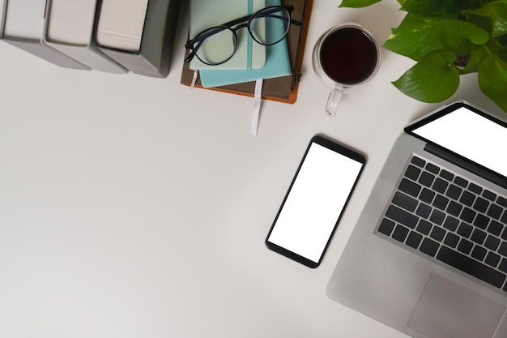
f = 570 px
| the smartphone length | 14.8 cm |
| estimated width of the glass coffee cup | 7.6 cm |
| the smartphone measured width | 7.1 cm |
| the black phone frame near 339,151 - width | 7.1 cm |
